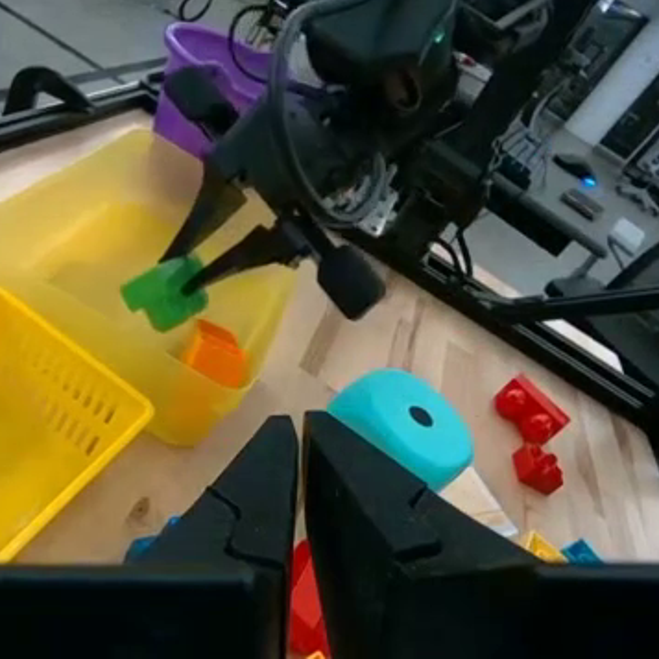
In the left-right direction, how far is the green brick near (168, 292) from the fingers in m?
left 0.058
The orange brick near (215, 355), relative to the gripper: left side or right side?
left
What's the forward offset of the orange brick near (215, 355) from the fingertips along the tool axis in m? Number only.
0.236
Is the bin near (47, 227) found on the right side of the jaws from the camera's view?
nope
In the direction the fingers point, how far is the bin ahead of the jaws in m? Number only.
0.339
